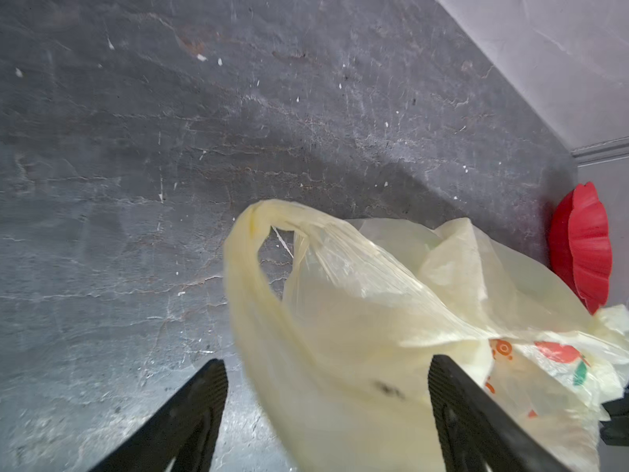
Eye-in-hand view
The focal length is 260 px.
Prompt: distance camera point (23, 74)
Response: 17.0 centimeters

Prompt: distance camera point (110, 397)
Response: 18.7 centimeters

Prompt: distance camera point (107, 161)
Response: 18.8 centimeters

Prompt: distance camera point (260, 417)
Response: 23.3 centimeters

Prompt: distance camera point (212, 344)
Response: 21.7 centimeters

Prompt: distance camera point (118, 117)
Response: 19.1 centimeters

